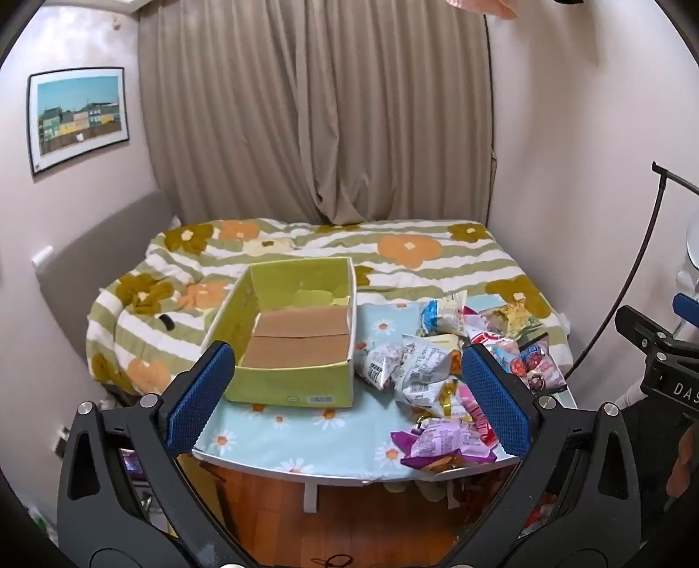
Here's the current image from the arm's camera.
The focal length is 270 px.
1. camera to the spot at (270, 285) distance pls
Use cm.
62.0 centimetres
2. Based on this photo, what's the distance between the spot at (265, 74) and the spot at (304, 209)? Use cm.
82.6 centimetres
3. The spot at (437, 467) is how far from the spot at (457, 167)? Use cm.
149.1 centimetres
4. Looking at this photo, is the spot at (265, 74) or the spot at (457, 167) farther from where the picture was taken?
the spot at (457, 167)
